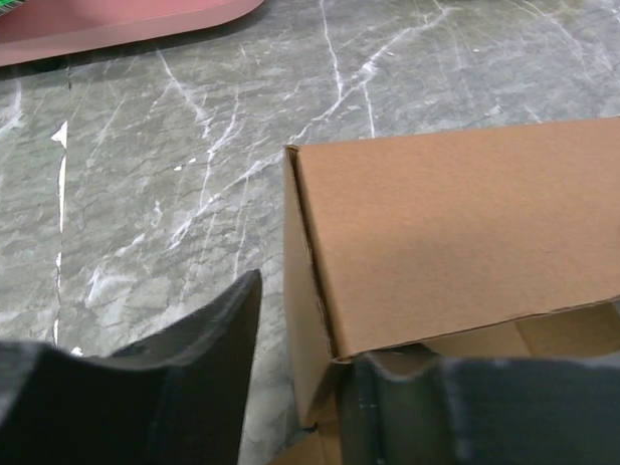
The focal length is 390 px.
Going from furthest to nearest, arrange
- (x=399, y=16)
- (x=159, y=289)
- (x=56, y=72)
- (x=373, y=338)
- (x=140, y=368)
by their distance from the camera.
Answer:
(x=399, y=16), (x=56, y=72), (x=159, y=289), (x=373, y=338), (x=140, y=368)

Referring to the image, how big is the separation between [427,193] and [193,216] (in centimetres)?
15.4

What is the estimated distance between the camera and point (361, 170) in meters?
0.111

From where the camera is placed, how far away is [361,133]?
0.271 meters

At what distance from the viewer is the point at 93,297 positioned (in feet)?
0.635

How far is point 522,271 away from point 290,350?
104mm

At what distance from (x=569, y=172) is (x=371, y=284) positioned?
2.86 inches

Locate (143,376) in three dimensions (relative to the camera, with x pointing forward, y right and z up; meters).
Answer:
(0.047, -0.020, -0.017)

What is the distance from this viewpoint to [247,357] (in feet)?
0.411

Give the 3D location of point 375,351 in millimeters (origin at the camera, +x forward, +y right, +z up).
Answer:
(79, 13, -24)

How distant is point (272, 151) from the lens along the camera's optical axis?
0.259 m

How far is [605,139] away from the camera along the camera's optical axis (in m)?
0.124

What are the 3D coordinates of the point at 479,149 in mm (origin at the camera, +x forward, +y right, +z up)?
(118, 51, 25)

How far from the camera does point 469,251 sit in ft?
0.317

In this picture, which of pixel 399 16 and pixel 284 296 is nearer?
pixel 284 296

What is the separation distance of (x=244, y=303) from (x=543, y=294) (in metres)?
0.078

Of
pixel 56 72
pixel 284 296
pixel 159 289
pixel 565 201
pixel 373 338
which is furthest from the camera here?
pixel 56 72

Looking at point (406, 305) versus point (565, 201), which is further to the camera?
point (565, 201)

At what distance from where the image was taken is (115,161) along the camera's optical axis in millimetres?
250

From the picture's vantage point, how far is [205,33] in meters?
0.346

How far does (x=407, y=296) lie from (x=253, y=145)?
0.645ft

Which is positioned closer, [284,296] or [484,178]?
[484,178]

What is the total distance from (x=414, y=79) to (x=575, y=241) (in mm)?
246
